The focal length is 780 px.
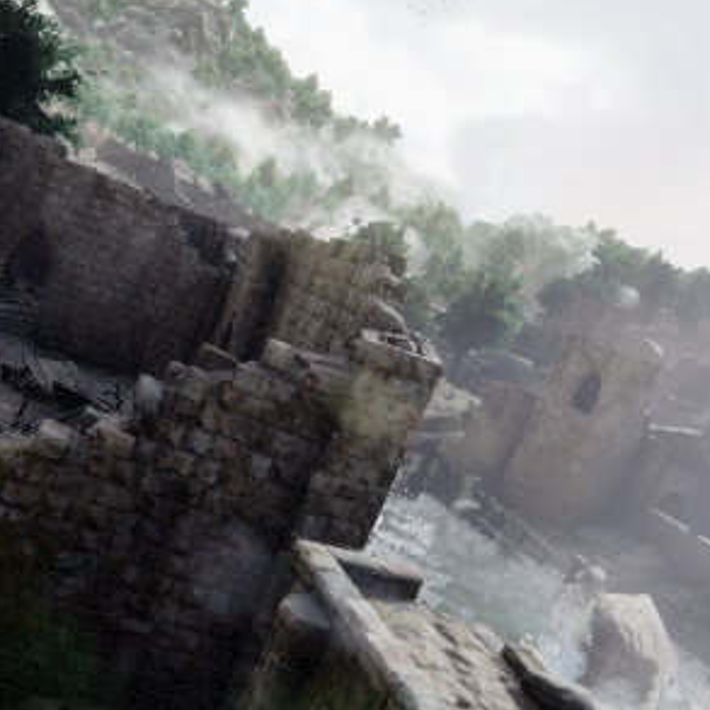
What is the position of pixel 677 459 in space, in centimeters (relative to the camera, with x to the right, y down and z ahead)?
(2297, 761, 5432)

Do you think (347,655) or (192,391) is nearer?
(347,655)

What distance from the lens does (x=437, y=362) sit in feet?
41.0

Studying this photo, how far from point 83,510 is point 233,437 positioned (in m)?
2.54

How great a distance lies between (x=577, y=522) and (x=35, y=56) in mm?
43515

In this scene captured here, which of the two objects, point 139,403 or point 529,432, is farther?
point 529,432

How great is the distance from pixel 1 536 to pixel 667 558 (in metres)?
41.0

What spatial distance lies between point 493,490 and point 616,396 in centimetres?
1036

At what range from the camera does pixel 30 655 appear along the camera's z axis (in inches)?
465

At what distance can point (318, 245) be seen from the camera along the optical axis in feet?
60.4

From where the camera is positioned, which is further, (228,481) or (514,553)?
(514,553)

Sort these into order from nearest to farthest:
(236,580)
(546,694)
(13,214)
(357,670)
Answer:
1. (357,670)
2. (546,694)
3. (236,580)
4. (13,214)

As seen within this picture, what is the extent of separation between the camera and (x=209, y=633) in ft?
41.1

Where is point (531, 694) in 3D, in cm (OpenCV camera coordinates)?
(182, 348, 742)

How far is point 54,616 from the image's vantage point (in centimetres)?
1183

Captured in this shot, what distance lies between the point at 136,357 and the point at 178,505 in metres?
19.7

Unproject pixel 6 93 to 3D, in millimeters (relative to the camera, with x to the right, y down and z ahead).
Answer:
(-21810, -15770, 52879)

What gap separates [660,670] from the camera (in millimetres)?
30826

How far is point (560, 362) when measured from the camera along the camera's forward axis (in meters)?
50.3

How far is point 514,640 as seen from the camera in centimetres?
3087

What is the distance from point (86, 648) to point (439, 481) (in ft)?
135

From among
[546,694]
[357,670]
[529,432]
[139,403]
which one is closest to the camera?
[357,670]

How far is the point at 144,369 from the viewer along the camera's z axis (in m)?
31.0
